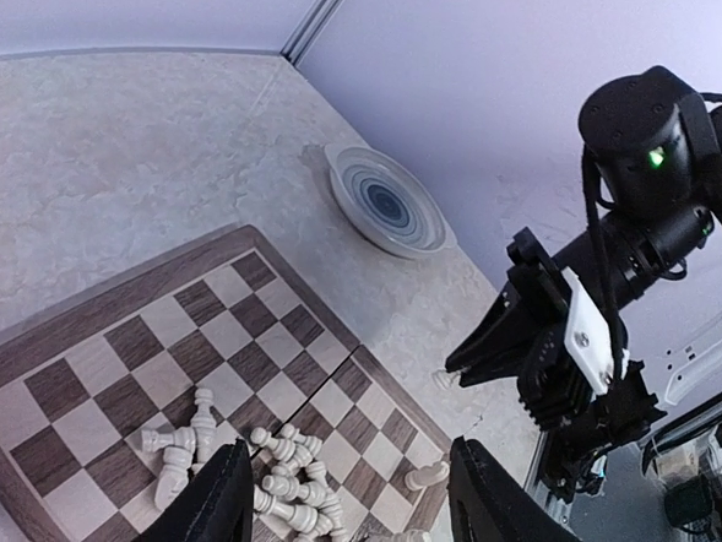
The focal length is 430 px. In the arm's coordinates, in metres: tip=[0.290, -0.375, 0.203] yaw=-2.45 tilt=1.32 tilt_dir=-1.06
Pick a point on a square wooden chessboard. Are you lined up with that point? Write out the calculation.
Square wooden chessboard: pixel (218, 315)
Going straight down, the gripper lands at: (166, 533)
Error right in the image ~ 0.003 m
Error up in the image ~ 0.154 m
Image right, in the arm's axes = (cos(yaw), sin(yaw)) = (cos(-2.45), sin(-2.45)) = (-0.770, -0.638)
Image up, in the arm's axes = (-sin(yaw), cos(yaw)) = (0.638, -0.770)
Move = error right * image right + error up * image up = 0.003 * (-0.770, -0.638) + 0.154 * (0.638, -0.770) = (0.096, -0.120) m
New position = tip + move = (0.290, -0.375) + (0.096, -0.120) = (0.386, -0.495) m
Distance to move = sqrt(0.096**2 + (-0.120)**2) = 0.154 m
Lined up (within 0.02 m)? 0.154 >= 0.02, so no
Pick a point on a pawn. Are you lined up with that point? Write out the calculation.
Pawn: pixel (282, 449)
Going straight down, the gripper lands at: (166, 533)
Error right in the image ~ 0.055 m
Error up in the image ~ 0.062 m
Image right, in the arm's axes = (cos(yaw), sin(yaw)) = (cos(-2.45), sin(-2.45)) = (-0.770, -0.638)
Image up, in the arm's axes = (-sin(yaw), cos(yaw)) = (0.638, -0.770)
Move = error right * image right + error up * image up = 0.055 * (-0.770, -0.638) + 0.062 * (0.638, -0.770) = (-0.003, -0.083) m
New position = tip + move = (0.290, -0.375) + (-0.003, -0.083) = (0.287, -0.458) m
Distance to move = sqrt((-0.003)**2 + (-0.083)**2) = 0.083 m
Lined up (within 0.02 m)? 0.083 >= 0.02, so no
